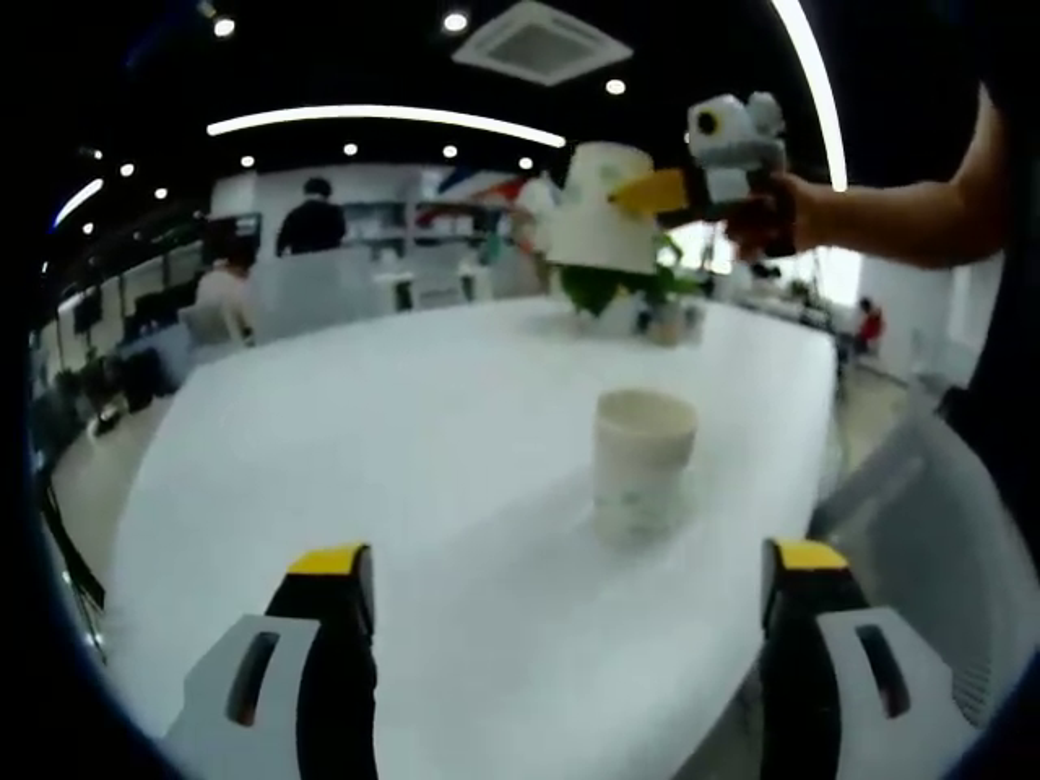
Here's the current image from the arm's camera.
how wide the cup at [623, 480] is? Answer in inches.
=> 2.5 in.
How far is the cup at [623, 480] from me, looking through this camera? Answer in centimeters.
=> 22.7 cm.
